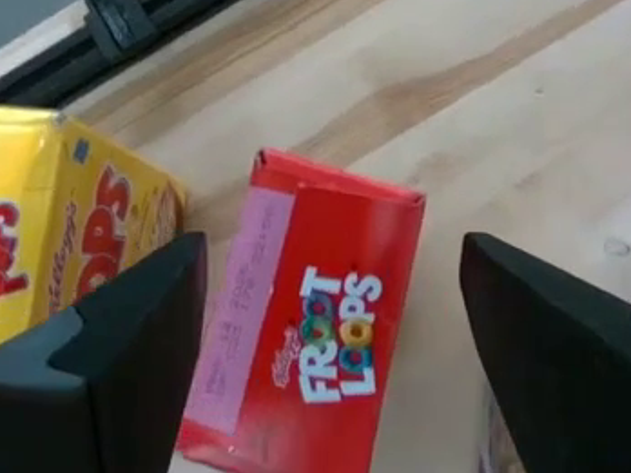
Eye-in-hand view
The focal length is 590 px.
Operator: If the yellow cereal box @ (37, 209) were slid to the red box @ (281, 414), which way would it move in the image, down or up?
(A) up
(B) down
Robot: B
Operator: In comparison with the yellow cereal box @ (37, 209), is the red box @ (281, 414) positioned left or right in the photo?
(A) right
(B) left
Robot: A
